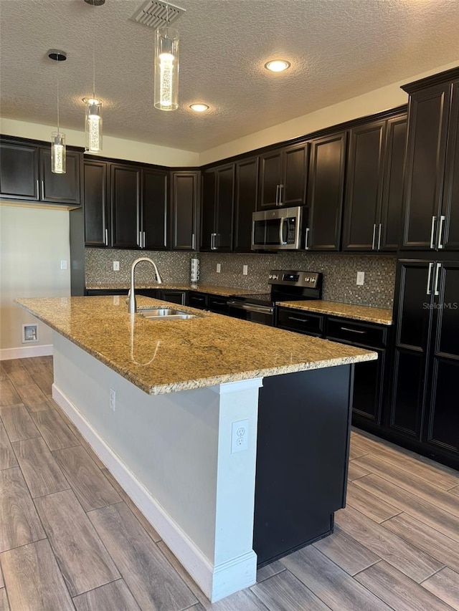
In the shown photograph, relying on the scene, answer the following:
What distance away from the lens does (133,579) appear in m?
1.65

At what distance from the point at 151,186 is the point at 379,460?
403 centimetres

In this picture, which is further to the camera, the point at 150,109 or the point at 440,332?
the point at 150,109

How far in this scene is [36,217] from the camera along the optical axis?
4883 millimetres

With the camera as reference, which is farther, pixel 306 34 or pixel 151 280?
pixel 151 280

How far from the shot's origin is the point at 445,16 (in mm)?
2408

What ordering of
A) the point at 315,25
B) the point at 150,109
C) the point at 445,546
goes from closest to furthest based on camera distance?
the point at 445,546
the point at 315,25
the point at 150,109

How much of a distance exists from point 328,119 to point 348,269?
4.72 ft

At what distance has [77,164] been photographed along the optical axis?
4617mm

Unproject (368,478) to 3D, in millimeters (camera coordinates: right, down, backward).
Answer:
(822, 1019, -2482)

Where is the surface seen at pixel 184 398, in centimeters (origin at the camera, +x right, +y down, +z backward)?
(-18, 38, -170)

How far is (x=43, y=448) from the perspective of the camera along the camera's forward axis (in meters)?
2.75

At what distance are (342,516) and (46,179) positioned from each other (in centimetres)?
415

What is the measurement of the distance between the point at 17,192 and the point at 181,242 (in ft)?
6.35

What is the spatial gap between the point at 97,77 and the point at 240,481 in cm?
323

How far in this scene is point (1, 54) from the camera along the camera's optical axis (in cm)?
299

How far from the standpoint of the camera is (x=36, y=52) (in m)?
2.95

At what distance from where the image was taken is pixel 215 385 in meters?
1.39

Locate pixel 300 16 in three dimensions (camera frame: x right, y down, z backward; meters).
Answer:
(0.41, -1.68, -2.44)

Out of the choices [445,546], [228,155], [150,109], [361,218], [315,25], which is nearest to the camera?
[445,546]

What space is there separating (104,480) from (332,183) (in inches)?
111

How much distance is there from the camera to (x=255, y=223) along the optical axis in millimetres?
4422

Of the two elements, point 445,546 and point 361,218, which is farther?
point 361,218
